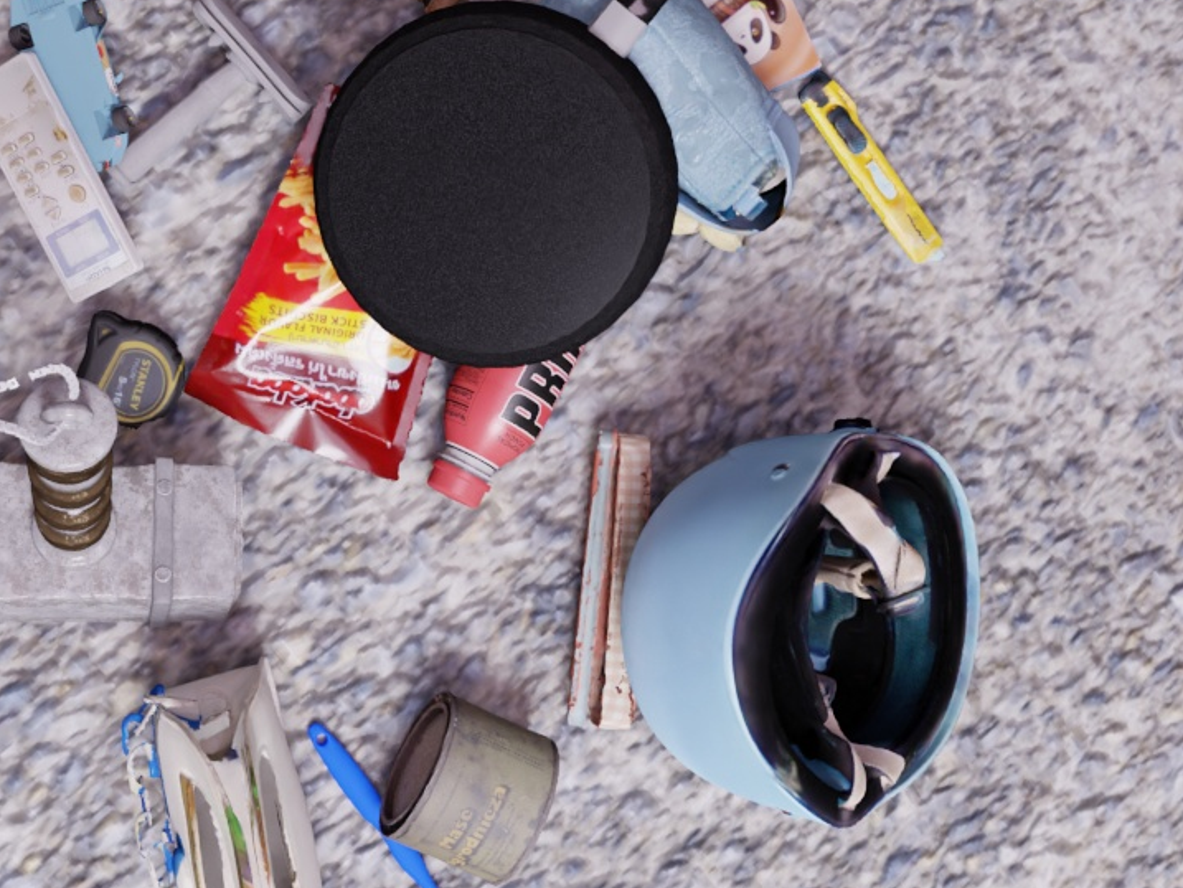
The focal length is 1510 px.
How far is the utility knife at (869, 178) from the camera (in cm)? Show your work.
Edge pixels: (808, 76), (931, 259)
Real size across the line of sight: about 14.6 cm
Size in pixels = sqrt((931 - 808)^2 + (259 - 76)^2) = 220 px
Distance = focal length * real size / size in pixels = 1510 * 14.6 / 220 = 100.2 cm
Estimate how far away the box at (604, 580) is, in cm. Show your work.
Edge pixels: (621, 432), (600, 729)
Real size across the line of sight: about 18.4 cm
Size in pixels = sqrt((621 - 600)^2 + (729 - 432)^2) = 298 px
Distance = focal length * real size / size in pixels = 1510 * 18.4 / 298 = 93.2 cm
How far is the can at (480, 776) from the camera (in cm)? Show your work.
Edge pixels: (397, 752), (545, 819)
Real size across the line of sight: about 9.5 cm
Size in pixels = sqrt((545 - 397)^2 + (819 - 752)^2) = 162 px
Distance = focal length * real size / size in pixels = 1510 * 9.5 / 162 = 88.5 cm
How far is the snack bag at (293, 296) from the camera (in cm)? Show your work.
Edge pixels: (334, 85), (188, 394)
Real size across the line of sight: about 20.4 cm
Size in pixels = sqrt((334 - 188)^2 + (394 - 85)^2) = 342 px
Distance = focal length * real size / size in pixels = 1510 * 20.4 / 342 = 90.1 cm
